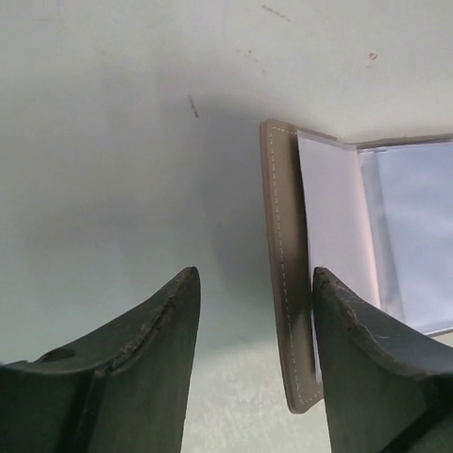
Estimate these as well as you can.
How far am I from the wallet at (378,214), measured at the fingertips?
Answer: 0.089 metres.
